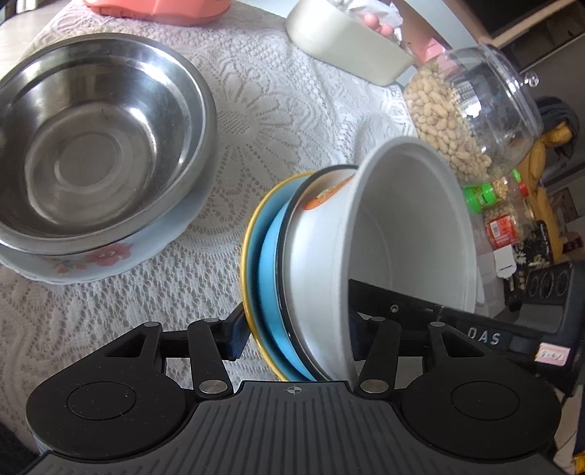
Input: Depth estimate for the peanut jar, please. Roughly is fine.
Output: 356 mm.
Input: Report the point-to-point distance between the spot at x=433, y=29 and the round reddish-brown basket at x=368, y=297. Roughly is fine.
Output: I can't tell, because I don't see any round reddish-brown basket.
Input: Find a white bowl and give the pixel.
Output: x=409, y=234
Input: Work out how far the steel bowl at x=98, y=139 is from the camera's viewpoint. Roughly is fine.
Output: 158 mm.
